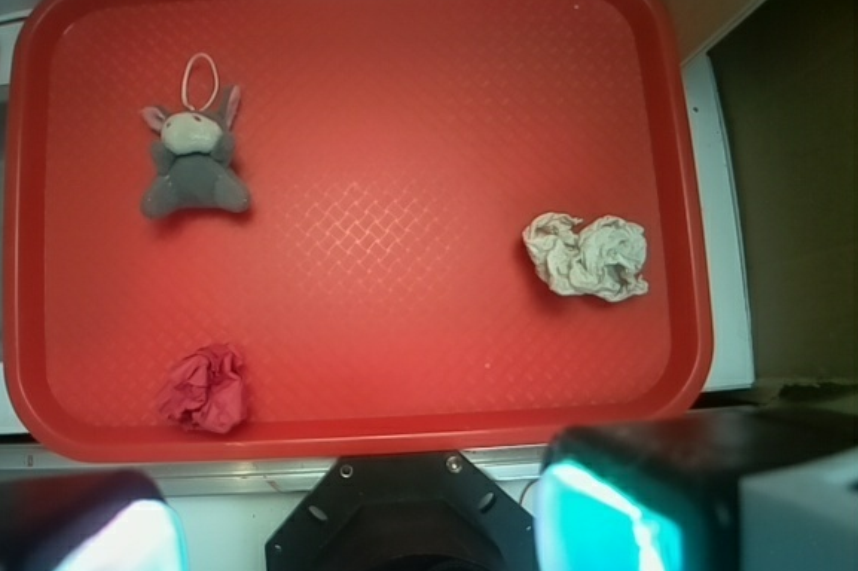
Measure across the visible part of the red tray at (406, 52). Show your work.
Real size ~ 41.2 cm
Opposite edges: (6, 212), (699, 212)
Size in the image = 699 - 6 = 693 px
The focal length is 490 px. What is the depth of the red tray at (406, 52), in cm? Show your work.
Distance = focal length * real size / size in the image = 490 * 41.2 / 693 = 29.1 cm
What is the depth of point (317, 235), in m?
0.293
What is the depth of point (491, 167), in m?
0.297
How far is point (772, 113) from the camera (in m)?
0.266
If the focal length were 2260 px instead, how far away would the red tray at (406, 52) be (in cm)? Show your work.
Distance = focal length * real size / size in the image = 2260 * 41.2 / 693 = 134.4 cm
